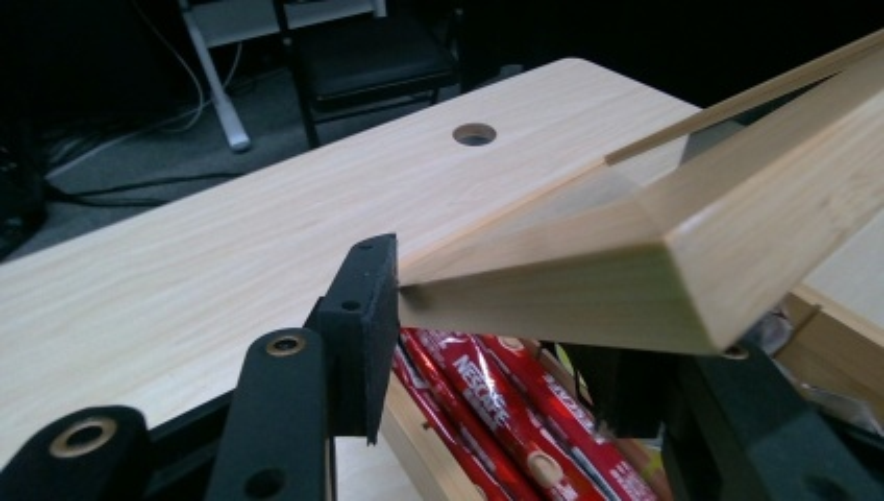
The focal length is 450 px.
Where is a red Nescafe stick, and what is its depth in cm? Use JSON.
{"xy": [476, 378], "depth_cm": 21.4}
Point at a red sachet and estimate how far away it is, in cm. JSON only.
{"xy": [603, 464], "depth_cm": 19.2}
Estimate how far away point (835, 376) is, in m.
0.247
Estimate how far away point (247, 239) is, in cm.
40.7
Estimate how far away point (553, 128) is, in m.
0.522
